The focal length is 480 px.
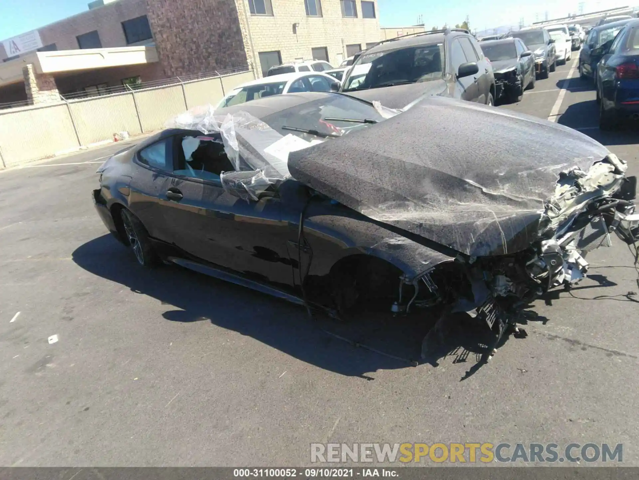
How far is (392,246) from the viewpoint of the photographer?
9.27ft

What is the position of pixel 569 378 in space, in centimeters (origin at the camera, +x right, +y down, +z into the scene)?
(144, 79, 273)

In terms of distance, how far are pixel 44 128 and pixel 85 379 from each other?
18735 mm

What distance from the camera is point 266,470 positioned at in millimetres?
2480

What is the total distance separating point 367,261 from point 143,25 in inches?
1261

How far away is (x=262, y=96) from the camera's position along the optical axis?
1172 centimetres

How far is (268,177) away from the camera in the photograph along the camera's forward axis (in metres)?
3.56

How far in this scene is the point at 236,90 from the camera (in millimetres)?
11891

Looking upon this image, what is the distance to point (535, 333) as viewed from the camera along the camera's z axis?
124 inches

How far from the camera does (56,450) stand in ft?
9.42

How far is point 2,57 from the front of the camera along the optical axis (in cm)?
4050

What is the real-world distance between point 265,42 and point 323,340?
27.1 m

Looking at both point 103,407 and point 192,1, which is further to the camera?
point 192,1

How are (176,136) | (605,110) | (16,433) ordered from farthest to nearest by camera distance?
(605,110), (176,136), (16,433)

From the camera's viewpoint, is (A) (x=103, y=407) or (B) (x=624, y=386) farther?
(A) (x=103, y=407)

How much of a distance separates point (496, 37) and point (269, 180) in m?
19.9

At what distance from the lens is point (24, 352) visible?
13.4ft

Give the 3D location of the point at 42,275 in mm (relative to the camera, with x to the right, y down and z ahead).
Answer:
(-3386, 429, 5816)

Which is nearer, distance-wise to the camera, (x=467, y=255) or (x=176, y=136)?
(x=467, y=255)

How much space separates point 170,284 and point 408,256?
2.97 m

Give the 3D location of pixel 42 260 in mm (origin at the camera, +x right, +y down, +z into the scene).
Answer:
(-3678, 267, 6316)

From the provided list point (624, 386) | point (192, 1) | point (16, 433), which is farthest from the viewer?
point (192, 1)

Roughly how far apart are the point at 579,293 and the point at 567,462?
1.60m
